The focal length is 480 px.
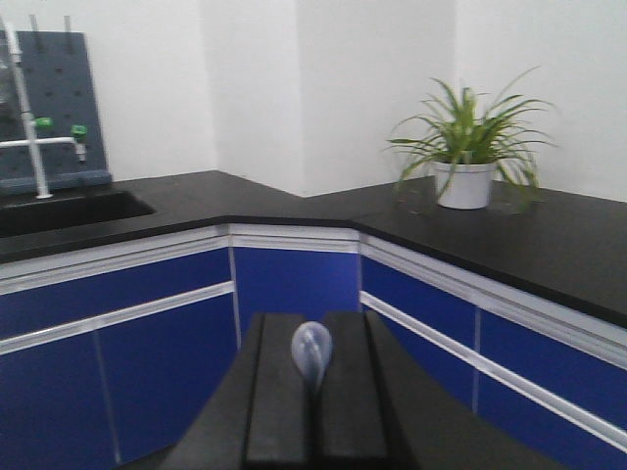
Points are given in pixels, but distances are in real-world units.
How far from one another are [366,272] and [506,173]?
0.506m

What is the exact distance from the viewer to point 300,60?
1.380m

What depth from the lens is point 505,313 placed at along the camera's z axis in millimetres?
909

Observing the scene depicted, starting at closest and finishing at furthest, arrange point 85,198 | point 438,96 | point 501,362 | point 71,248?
point 501,362 → point 71,248 → point 85,198 → point 438,96

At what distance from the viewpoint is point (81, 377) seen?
47.09 inches

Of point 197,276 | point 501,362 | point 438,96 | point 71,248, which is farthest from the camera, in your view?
point 438,96

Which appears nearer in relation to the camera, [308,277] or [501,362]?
[501,362]

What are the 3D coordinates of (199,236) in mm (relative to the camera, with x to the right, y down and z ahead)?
(-303, 42, 1296)

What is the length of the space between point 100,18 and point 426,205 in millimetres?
1290

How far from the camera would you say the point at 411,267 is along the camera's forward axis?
43.53 inches

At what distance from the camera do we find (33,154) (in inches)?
59.92

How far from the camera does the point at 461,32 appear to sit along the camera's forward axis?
167.3cm

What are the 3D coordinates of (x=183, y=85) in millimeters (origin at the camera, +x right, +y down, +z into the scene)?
(-501, -528, 1886)

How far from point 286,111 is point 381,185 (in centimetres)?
39.7

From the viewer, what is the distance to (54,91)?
1.632 m

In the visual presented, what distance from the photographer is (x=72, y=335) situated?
3.833 feet

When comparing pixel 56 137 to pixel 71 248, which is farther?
pixel 56 137

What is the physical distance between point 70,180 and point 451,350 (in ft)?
4.419

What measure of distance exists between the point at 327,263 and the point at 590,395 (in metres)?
0.666

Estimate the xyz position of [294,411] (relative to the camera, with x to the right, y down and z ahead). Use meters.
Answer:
(-0.003, 0.032, 0.082)

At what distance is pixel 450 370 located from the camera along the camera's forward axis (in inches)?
41.82

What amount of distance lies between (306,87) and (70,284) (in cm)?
81.5

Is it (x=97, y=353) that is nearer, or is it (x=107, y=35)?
(x=97, y=353)
